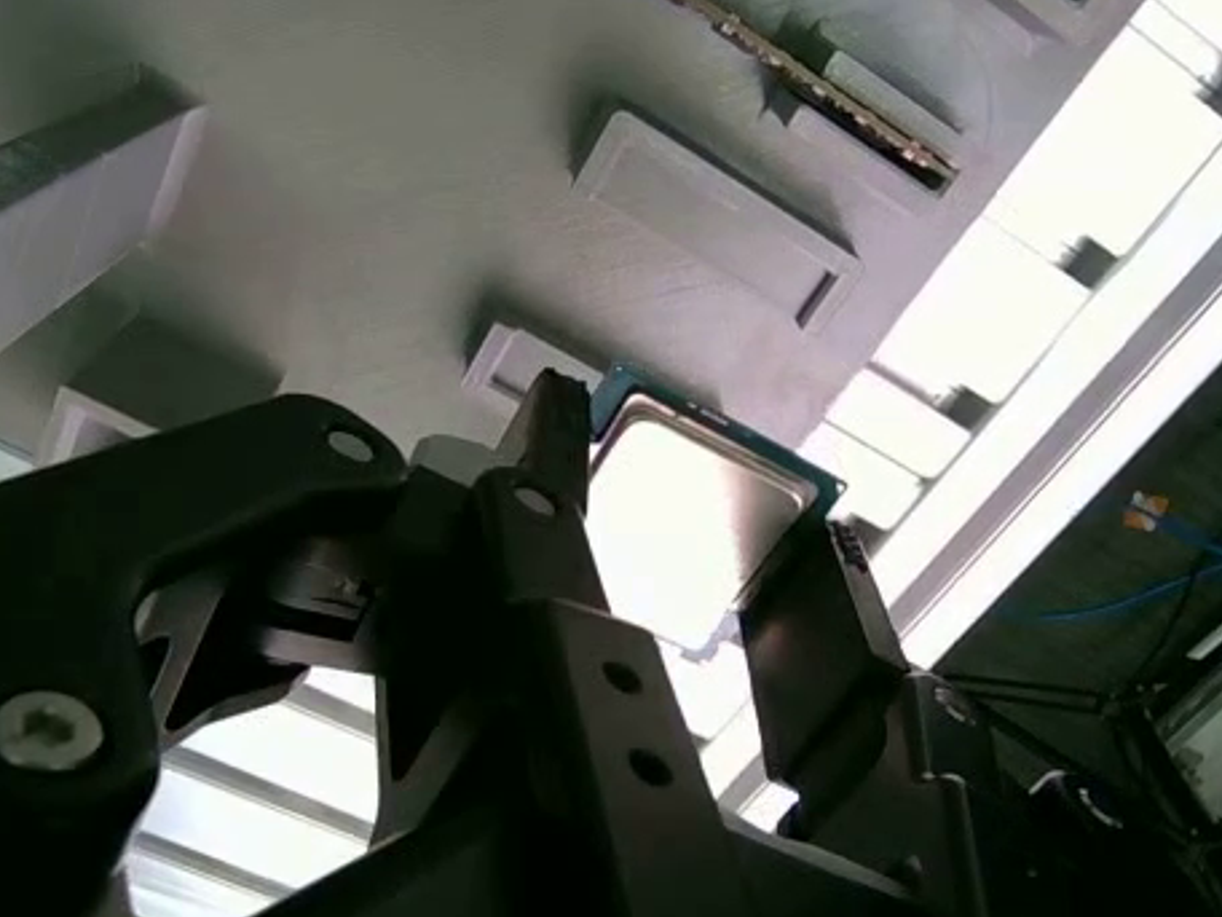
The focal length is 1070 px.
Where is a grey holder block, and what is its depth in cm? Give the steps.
Pixel: (639, 172)
Opposite edges: (596, 145), (844, 299)
Size in the image = √((844 - 596)² + (299 - 145)²) = 292 px
Physical size ≈ 5.7 cm
Distance from the camera = focal length · physical size / size in the image = 1070 · 5.7 / 292 = 20.9 cm
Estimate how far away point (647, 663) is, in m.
0.094
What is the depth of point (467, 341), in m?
0.229
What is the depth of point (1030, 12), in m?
0.175
